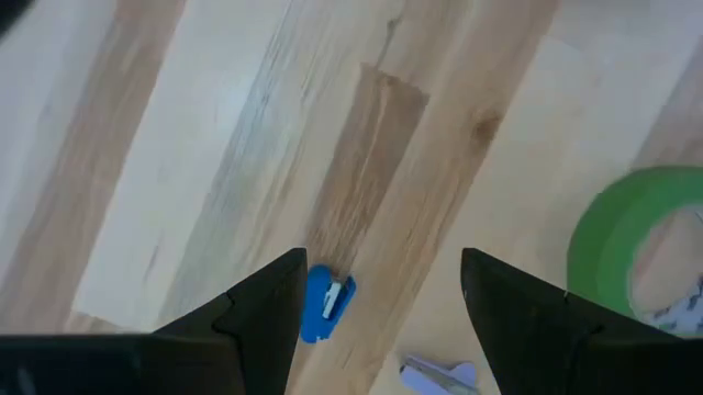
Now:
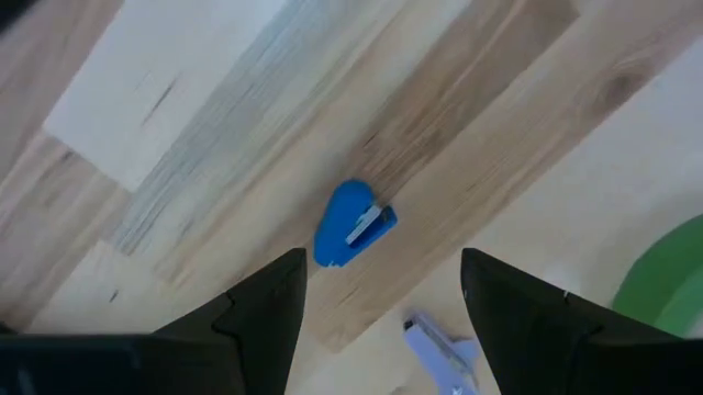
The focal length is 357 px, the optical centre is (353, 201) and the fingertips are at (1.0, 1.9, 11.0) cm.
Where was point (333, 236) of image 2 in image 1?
[312, 316]
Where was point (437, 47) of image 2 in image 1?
[338, 153]
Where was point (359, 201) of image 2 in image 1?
[323, 282]
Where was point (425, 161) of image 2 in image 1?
[364, 231]
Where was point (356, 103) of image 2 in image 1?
[296, 211]
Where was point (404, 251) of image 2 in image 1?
[376, 308]
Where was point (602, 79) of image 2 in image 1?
[468, 128]
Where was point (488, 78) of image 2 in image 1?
[384, 160]
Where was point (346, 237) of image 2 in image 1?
[322, 313]
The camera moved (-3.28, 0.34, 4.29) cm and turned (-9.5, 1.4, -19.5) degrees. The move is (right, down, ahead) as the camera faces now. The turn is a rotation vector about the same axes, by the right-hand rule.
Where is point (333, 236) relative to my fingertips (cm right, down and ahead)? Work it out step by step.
Same point in image 1: (312, 316)
Lens distortion: small
Corrected for the turn = (312, 316) rotated by (9.5, -1.4, 19.5) degrees = (280, 234)
Shift in x = 280 − 333 = -53 px
Pixels from centre = 280 − 353 = -73 px
Depth = (focal length × move right − pixels from centre × move ahead) / shift = (357 × (-3.28) − (-73) × 4.29) / (-53) = (-1170.96 − (-313.17)) / (-53) = -857.79 / (-53) = 16.2 cm
Right of the camera = (x − centre x) × depth / focal length = (333 − 353) × 16.2 / 357 = -0.9 cm
Down from the camera = (y − centre y) × depth / focal length = (236 − 201) × 16.2 / 357 = 1.6 cm
Offset = (right, down, depth) − fingertips = (-0.9, 1.6, 16.2) − (1.0, 1.9, 11.0) = (-1.9, -0.3, 5.2) cm
Between the fingers? no
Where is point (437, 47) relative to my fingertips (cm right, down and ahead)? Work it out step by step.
Same point in image 1: (338, 153)
Lens distortion: small
Corrected for the turn = (338, 153) rotated by (9.5, -1.4, 19.5) degrees = (356, 88)
Shift in x = 356 − 437 = -81 px
Pixels from centre = 356 − 353 = 3 px
Depth = (focal length × move right − pixels from centre × move ahead) / shift = (357 × (-3.28) − 3 × 4.29) / (-81) = (-1170.96 − 12.87) / (-81) = -1183.83 / (-81) = 14.6 cm
Right of the camera = (x − centre x) × depth / focal length = (437 − 353) × 14.6 / 357 = 3.4 cm
Down from the camera = (y − centre y) × depth / focal length = (47 − 201) × 14.6 / 357 = -6.3 cm
Offset = (right, down, depth) − fingertips = (3.4, -6.3, 14.6) − (1.0, 1.9, 11.0) = (2.4, -8.2, 3.6) cm
Between the fingers? no
